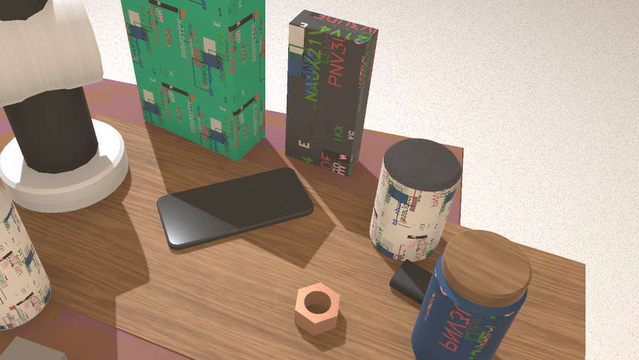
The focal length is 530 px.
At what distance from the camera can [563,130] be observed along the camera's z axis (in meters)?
2.174

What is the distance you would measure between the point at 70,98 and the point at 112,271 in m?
0.174

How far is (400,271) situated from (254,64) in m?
0.275

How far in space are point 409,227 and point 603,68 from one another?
8.157 feet

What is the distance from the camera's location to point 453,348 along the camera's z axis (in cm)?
42.0

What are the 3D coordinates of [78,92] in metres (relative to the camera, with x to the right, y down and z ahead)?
(-0.241, -0.087, 0.533)

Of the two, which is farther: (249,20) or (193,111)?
(193,111)

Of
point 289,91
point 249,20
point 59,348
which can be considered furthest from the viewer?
point 289,91

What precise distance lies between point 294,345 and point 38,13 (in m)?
0.366

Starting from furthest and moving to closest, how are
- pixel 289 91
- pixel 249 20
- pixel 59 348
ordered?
pixel 289 91 > pixel 249 20 > pixel 59 348

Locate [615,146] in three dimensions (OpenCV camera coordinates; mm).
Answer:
(1171, -131, 2116)

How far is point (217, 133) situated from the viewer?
2.078 feet

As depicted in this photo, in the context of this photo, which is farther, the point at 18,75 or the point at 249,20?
the point at 249,20

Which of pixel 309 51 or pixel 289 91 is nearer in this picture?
pixel 309 51

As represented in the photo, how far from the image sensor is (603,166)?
6.636 ft

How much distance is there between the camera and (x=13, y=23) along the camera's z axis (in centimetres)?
45.3

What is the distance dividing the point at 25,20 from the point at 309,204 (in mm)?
321

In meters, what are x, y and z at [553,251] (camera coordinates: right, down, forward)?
(0.739, 0.227, 1.691)

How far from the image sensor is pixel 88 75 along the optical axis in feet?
1.661

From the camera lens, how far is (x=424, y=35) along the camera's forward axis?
269.1 cm

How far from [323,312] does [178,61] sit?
0.316 metres

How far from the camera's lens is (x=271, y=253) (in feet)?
1.799

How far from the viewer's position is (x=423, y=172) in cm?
48.9
